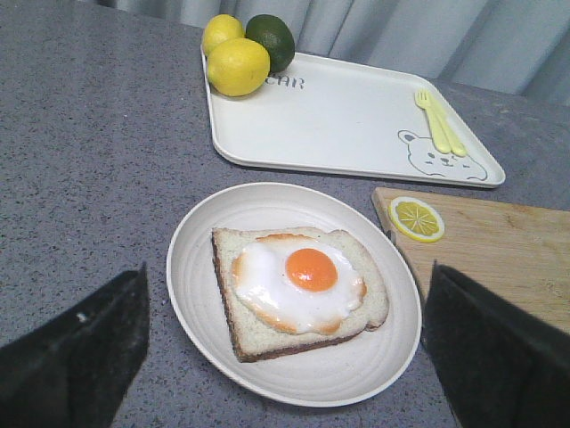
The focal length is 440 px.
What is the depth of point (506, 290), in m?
0.412
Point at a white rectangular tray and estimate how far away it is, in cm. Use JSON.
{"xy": [327, 115], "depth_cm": 57.5}
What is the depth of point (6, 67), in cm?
45.8
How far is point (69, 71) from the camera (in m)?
0.484
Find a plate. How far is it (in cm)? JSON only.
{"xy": [349, 372], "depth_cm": 30.8}
